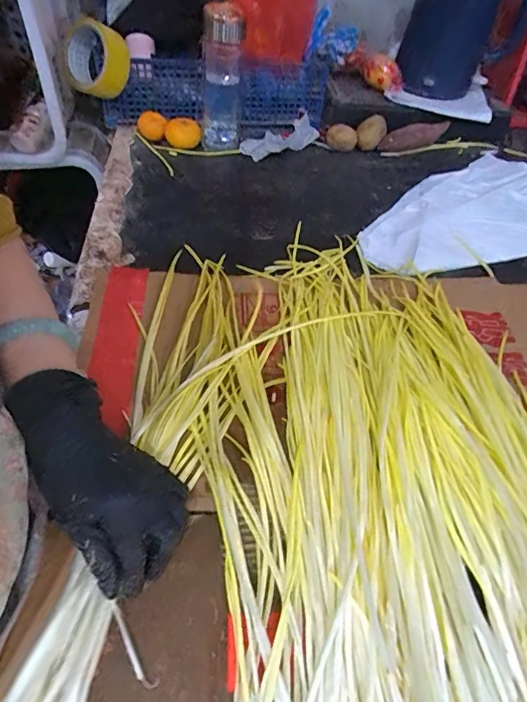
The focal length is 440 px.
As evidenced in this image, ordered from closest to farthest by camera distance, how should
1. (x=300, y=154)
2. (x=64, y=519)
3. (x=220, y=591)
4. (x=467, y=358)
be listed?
(x=64, y=519) → (x=220, y=591) → (x=467, y=358) → (x=300, y=154)

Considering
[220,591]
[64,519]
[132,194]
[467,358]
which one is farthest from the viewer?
[132,194]

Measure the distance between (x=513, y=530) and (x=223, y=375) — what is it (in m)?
0.287

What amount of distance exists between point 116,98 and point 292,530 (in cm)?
73.8

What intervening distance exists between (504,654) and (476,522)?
0.090m

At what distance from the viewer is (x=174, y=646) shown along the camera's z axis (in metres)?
0.315

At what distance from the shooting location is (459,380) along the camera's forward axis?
444 millimetres

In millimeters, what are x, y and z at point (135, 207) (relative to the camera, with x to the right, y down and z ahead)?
(-186, -208, 639)

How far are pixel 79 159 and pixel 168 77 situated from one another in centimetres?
20.8

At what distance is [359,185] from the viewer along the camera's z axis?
2.462 feet

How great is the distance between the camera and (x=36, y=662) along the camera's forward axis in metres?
0.283

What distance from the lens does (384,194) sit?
71.4 centimetres

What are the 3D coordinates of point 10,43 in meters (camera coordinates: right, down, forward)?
(-0.363, -0.441, 0.631)

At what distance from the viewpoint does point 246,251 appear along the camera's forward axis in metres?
0.592

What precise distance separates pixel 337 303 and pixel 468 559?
287 millimetres

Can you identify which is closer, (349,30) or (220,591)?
(220,591)

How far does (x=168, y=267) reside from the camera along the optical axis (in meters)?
0.541

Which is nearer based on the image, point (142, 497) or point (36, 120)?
point (142, 497)

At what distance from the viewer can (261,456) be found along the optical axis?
402 mm

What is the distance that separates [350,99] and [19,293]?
0.685 metres

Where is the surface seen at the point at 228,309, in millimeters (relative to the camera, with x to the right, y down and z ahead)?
(-40, -48, 514)

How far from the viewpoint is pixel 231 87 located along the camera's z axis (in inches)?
29.09

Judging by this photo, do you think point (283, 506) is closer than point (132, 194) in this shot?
Yes
